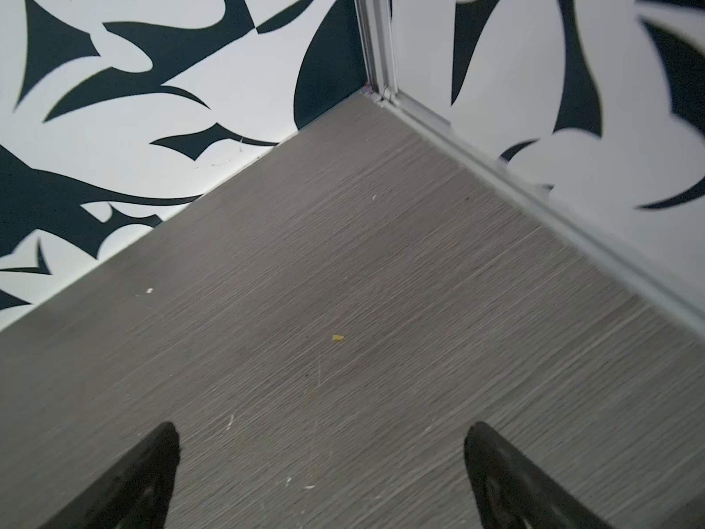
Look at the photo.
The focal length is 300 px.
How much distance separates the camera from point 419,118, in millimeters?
Around 435 millimeters.

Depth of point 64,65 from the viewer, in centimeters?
The depth is 29.8 centimeters.

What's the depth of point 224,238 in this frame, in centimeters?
Close to 38.0 centimeters.

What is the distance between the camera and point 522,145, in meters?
0.354 meters or so.

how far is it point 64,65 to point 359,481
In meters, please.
Looks like 0.487 meters.

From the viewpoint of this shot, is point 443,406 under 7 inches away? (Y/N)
N

